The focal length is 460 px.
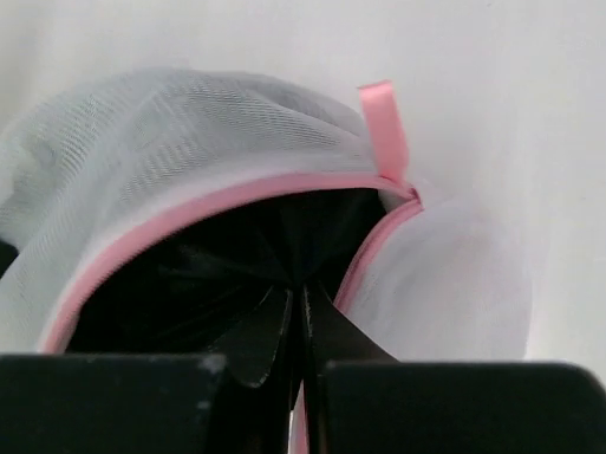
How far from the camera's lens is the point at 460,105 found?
0.275 metres

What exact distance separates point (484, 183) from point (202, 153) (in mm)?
185

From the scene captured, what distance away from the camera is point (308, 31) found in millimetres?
291

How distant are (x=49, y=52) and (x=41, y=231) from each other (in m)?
0.185

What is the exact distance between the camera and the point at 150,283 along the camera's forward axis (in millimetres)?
158

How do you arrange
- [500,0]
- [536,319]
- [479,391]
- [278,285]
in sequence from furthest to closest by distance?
[500,0] → [536,319] → [278,285] → [479,391]

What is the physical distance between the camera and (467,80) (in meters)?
0.277

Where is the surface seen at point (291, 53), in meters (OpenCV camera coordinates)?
(-0.007, -0.109, 0.290)

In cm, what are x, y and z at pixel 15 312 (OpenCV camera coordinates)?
(-11.4, 3.4, 18.3)

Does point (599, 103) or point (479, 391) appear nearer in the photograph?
point (479, 391)

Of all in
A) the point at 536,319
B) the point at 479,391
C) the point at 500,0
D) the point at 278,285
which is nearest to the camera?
the point at 479,391

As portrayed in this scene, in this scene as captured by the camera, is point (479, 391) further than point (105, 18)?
No

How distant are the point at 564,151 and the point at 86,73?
30.2 cm

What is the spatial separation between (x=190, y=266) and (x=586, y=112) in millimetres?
246

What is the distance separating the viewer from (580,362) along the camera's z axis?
251 mm

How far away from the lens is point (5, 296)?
19.1 centimetres

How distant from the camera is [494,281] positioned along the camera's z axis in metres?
0.255

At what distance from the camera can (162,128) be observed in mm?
152

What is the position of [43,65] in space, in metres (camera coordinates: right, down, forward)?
(-0.174, -0.108, 0.307)

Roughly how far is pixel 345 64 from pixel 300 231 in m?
0.179

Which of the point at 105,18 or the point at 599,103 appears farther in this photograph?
the point at 105,18

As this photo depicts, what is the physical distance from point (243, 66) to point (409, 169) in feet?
0.401

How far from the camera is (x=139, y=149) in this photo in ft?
0.495
